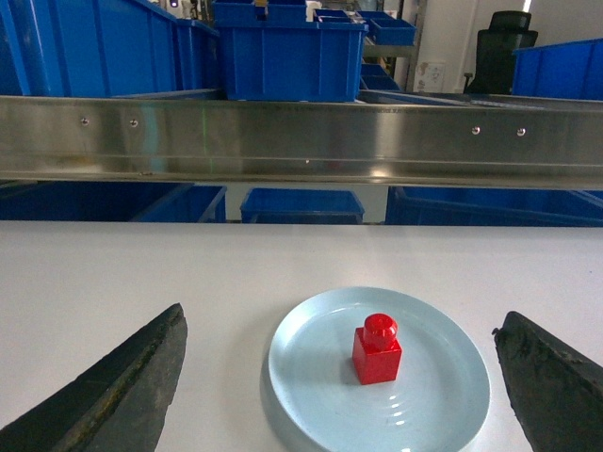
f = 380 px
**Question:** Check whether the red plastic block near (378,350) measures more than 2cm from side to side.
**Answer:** Yes

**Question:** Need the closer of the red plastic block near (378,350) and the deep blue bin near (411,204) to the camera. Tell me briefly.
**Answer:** the red plastic block

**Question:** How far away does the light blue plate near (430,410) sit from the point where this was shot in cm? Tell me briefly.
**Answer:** It's about 29.1cm away.

